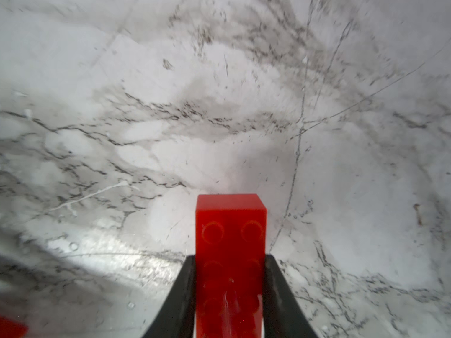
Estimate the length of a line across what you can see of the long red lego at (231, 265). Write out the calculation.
Real span ≈ 2.9 cm
Edge pixels: (196, 265), (262, 266)
Span in pixels = √((262 − 196)² + (266 − 265)²) = 66 px
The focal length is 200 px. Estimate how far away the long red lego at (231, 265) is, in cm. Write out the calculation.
Distance from the camera = focal length × real span ÷ span in pixels = 200 × 2.9 ÷ 66 = 8.8 cm
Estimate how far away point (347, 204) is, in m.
0.147
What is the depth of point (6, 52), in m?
0.117
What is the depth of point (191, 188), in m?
0.134
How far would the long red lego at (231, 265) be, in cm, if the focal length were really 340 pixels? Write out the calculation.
Distance from the camera = focal length × real span ÷ span in pixels = 340 × 2.9 ÷ 66 = 14.9 cm
